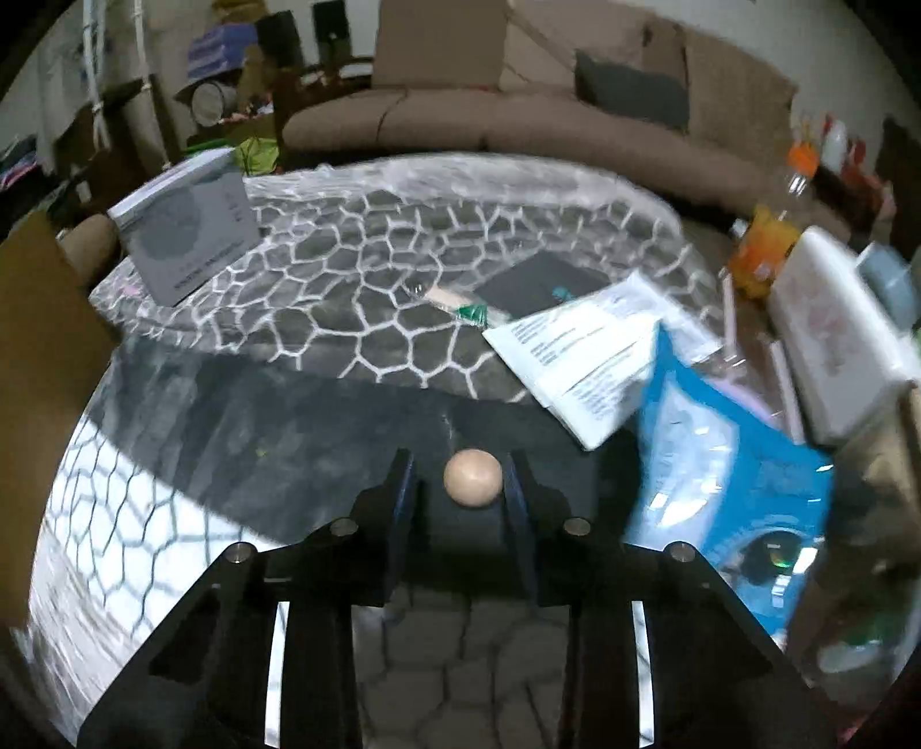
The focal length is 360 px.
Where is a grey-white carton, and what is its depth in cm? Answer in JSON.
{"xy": [190, 242], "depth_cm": 21.8}
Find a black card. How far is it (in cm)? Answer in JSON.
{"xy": [541, 283], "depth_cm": 23.3}
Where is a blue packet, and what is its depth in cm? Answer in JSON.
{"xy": [731, 461], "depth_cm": 11.5}
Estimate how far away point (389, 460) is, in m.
0.156
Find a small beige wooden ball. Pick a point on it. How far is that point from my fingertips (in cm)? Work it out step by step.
Where the fingertips would meet: pixel (460, 469), depth: about 12.9 cm
Small beige wooden ball: pixel (472, 477), depth: about 13.4 cm
Ahead = object depth - fingertip depth = 13.4 - 12.9 = 0.5 cm
Right of the fingertips: about 0.5 cm
Down from the fingertips: about 0.4 cm
Distance = sqrt(ahead^2 + right^2 + down^2) = sqrt(0.5^2 + 0.5^2 + 0.4^2) = 0.8 cm
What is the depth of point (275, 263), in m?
0.254
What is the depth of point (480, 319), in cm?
21.0
